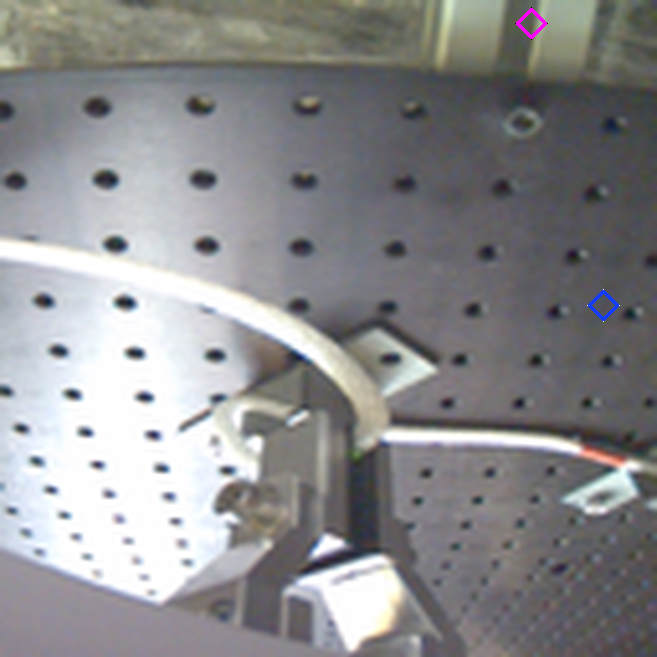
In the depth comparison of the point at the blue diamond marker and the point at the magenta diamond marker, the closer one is the point at the magenta diamond marker.
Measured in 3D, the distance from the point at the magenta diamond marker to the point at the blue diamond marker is 105 mm.
